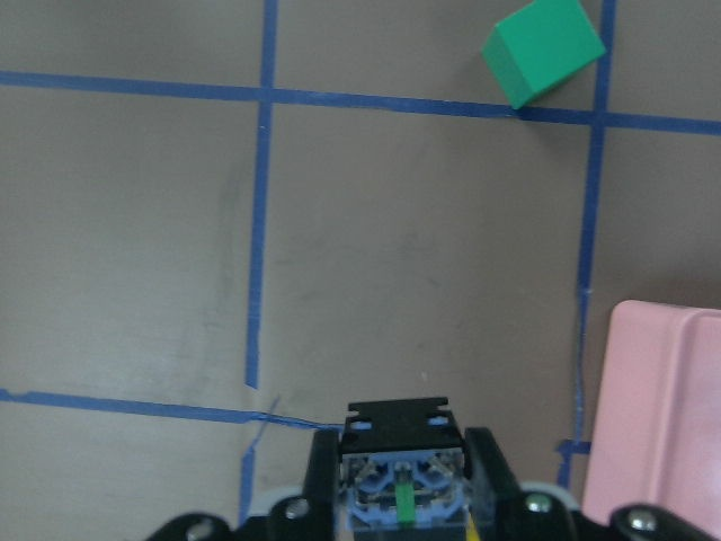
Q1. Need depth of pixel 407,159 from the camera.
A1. About 14.3 inches.

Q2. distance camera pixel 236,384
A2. About 15.2 inches.

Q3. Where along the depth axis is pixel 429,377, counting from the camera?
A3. About 14.9 inches.

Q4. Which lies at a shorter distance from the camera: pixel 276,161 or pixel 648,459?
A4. Pixel 648,459.

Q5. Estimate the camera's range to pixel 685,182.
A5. About 14.1 inches.

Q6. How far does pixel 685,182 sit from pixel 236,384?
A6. About 13.7 inches.

